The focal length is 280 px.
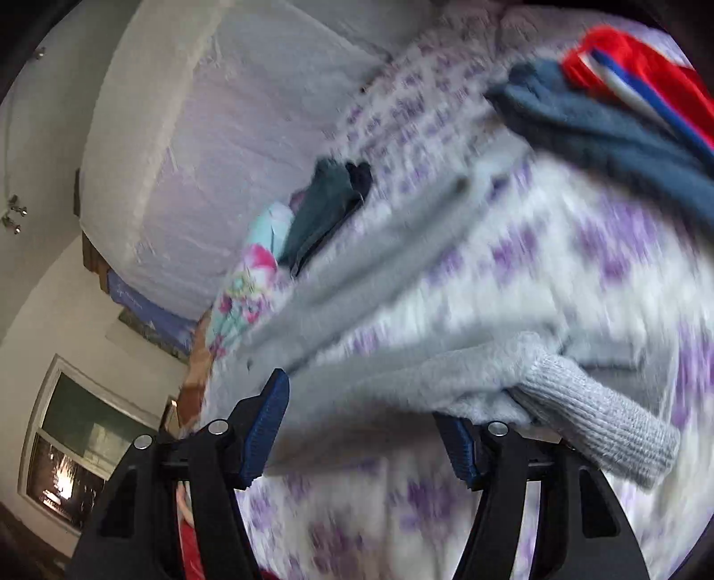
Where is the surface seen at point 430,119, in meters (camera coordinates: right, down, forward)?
(0.143, -0.361, 0.439)

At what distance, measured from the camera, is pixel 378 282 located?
0.301 m

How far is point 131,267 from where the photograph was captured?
1039 millimetres

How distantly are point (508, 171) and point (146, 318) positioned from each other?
2097 millimetres

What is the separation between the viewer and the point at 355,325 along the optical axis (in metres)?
0.304

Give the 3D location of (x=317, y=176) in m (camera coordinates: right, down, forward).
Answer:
(-0.092, -0.287, 0.571)

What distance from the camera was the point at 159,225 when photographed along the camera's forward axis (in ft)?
3.027

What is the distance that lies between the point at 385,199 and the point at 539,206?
11.57 inches

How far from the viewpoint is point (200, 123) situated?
0.669 m

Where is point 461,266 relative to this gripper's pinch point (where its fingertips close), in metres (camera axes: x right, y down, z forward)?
(0.085, -0.067, 0.088)

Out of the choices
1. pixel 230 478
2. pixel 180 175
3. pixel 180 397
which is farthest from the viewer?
pixel 180 397

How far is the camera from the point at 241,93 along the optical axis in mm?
604

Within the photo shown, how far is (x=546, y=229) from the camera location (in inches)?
6.10

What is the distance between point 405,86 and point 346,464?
2.411ft

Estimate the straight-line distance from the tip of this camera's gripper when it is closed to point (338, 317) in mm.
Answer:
204

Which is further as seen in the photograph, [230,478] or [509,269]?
[509,269]

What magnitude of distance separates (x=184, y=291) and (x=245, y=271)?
739 millimetres

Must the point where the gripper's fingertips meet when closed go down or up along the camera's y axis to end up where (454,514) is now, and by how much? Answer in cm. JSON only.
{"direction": "down", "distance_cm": 8.4}

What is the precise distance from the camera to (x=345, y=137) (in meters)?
0.647

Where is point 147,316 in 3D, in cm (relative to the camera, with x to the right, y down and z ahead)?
(-145.2, 9.0, 149.2)

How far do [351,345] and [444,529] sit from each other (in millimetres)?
204

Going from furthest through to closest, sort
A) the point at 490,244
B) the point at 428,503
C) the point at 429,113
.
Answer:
the point at 429,113, the point at 490,244, the point at 428,503

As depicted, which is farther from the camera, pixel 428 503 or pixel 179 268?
pixel 179 268

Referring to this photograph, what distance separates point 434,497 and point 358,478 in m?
0.071

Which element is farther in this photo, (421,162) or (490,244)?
(421,162)

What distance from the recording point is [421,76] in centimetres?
47.8

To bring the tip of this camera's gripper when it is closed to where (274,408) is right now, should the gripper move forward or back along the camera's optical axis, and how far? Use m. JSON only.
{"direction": "back", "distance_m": 0.034}
